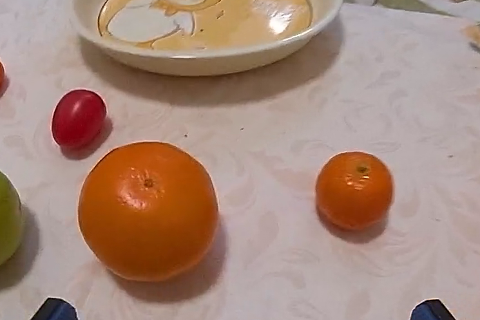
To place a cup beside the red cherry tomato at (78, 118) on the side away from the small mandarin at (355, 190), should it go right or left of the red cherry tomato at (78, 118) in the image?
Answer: left
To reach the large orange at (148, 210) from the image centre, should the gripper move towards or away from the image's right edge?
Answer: away from
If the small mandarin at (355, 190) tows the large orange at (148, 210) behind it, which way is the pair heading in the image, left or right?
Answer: right
